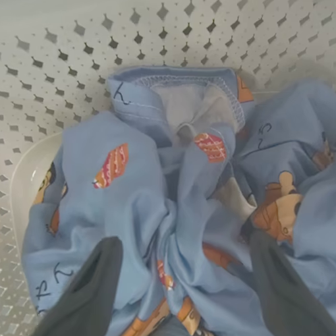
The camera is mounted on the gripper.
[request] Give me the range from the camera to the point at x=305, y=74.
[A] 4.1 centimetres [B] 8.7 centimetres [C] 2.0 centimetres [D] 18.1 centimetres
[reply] D
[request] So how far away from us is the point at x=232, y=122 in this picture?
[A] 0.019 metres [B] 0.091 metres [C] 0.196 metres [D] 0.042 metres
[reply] C
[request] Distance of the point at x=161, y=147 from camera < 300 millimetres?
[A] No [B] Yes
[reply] B
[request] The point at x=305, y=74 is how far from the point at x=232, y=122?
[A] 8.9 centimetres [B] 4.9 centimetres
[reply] B
